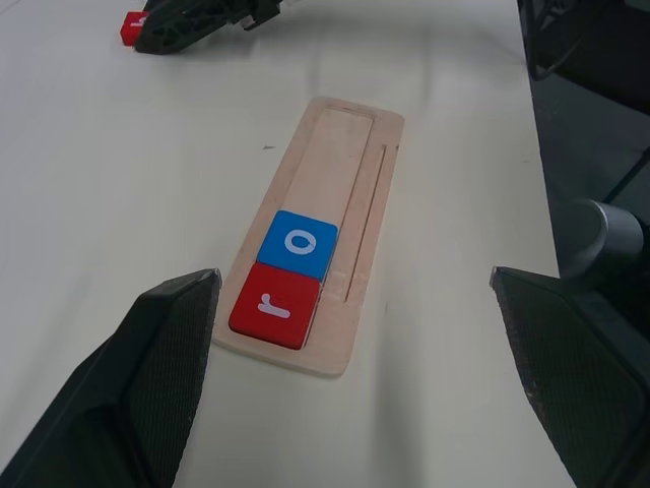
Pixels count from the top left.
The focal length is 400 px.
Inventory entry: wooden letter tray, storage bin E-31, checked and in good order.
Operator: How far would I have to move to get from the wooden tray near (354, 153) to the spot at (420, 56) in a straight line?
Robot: About 12.0 centimeters
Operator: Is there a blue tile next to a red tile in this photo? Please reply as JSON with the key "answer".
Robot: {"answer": "yes"}
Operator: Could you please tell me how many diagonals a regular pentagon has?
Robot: A regular pentagon has five diagonals.
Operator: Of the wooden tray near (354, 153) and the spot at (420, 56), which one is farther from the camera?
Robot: The spot at (420, 56)
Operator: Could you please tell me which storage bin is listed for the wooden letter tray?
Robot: The wooden letter tray is listed in storage bin E-31.
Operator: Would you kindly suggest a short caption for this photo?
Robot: Letter tiles in a wooden tray
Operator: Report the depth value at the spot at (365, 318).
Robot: About 15.7 centimeters
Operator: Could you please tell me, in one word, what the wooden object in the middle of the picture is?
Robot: Tray
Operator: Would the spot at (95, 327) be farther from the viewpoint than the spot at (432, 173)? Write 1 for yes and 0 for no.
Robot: 0
